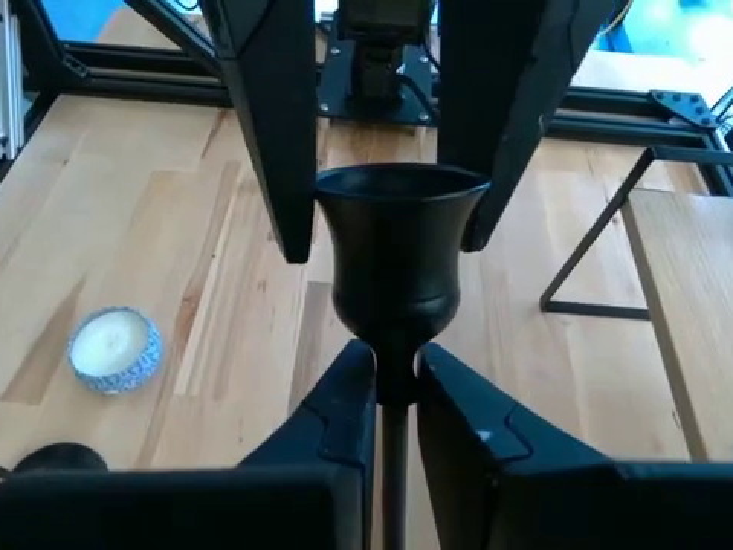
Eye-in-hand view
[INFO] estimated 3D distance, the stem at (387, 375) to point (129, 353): 32 cm
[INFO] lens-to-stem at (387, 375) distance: 10 cm
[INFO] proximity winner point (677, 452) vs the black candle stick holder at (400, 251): the black candle stick holder at (400, 251)
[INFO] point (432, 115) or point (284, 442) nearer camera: point (284, 442)
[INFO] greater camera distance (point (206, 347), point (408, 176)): point (206, 347)
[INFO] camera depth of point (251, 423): 37 cm
